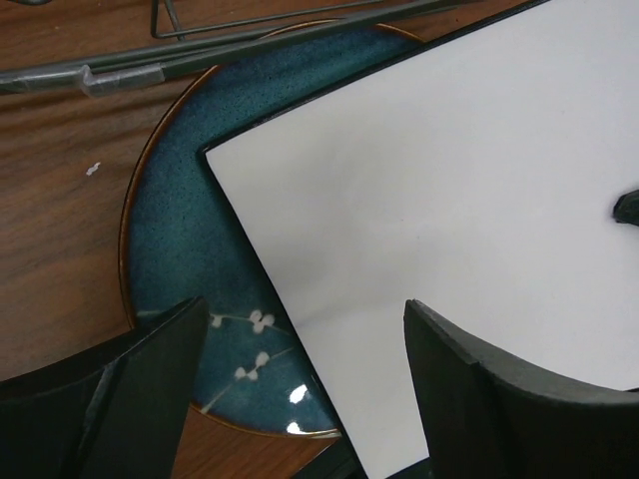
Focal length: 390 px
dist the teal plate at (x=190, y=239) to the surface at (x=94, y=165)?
About 2.9 inches apart.
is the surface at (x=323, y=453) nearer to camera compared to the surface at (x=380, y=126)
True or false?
False
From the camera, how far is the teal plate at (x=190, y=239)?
Looks like 7.0 inches.
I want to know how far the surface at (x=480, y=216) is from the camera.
Around 7.8 inches.
